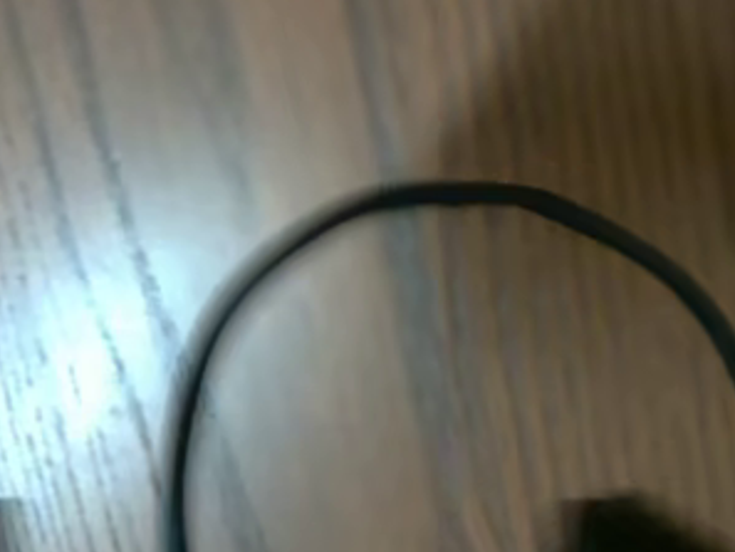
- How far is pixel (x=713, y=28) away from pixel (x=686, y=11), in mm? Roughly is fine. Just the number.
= 7
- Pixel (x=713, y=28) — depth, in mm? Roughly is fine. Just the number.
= 182
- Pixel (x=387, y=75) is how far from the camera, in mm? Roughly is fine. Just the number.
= 189
